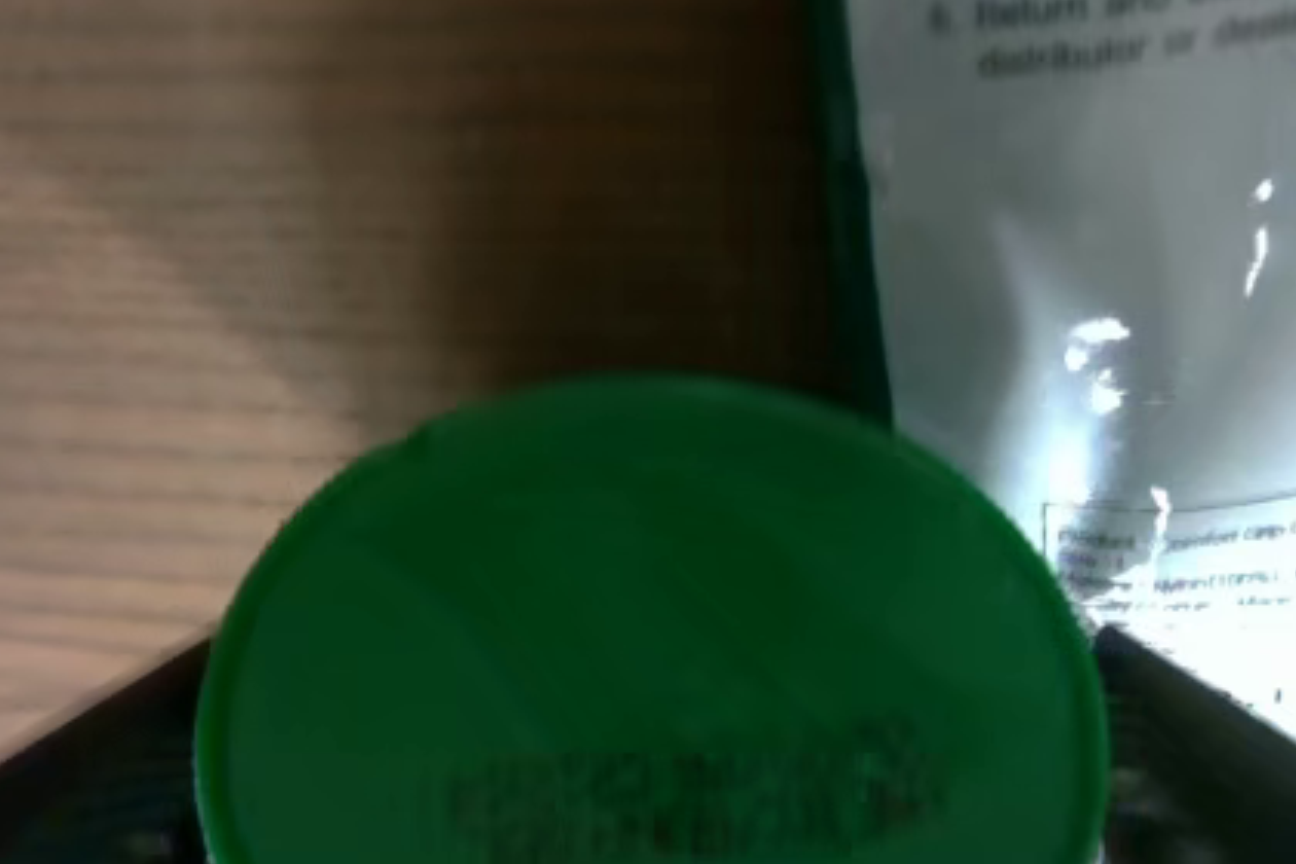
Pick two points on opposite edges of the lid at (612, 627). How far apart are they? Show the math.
Actual size ≈ 6.2 cm
Opposite edges: (223, 627), (1075, 627)
Apparent size = 1075 − 223 = 852 px
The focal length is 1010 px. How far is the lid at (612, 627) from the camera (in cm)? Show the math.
Depth = focal length × actual size ÷ apparent size = 1010 × 6.2 ÷ 852 = 7.3 cm
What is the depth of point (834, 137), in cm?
8.2
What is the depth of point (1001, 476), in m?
0.095
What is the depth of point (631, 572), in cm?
7.5
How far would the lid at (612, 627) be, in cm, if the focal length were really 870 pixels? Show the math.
Depth = focal length × actual size ÷ apparent size = 870 × 6.2 ÷ 852 = 6.3 cm
